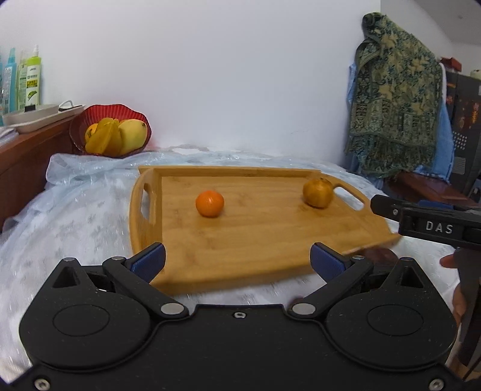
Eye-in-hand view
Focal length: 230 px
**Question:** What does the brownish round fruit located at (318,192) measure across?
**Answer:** Best guess: 0.053 metres.

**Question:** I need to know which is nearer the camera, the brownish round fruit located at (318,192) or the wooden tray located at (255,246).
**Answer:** The wooden tray, I think.

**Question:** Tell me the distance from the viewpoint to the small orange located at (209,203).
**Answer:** It's about 0.282 metres away.

